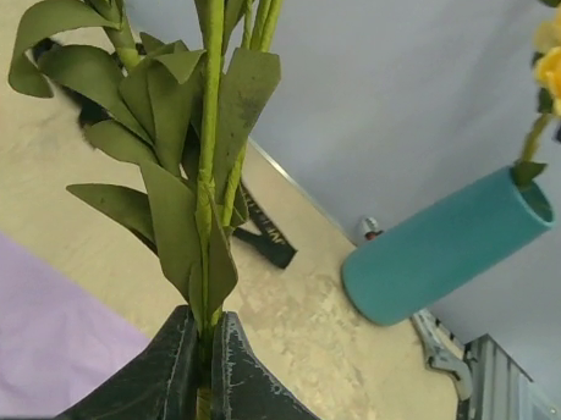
By my estimate, the surface at (476, 414) is 0.647 meters from the camera.
As the crow flies, the surface at (476, 414) to the surface at (221, 253) is 0.622 meters.
Between the surface at (221, 253) and the surface at (501, 11), the nearer to the camera turns out to be the surface at (221, 253).
Measured from the camera, the farther of the surface at (297, 390) and the surface at (253, 88) is the surface at (297, 390).
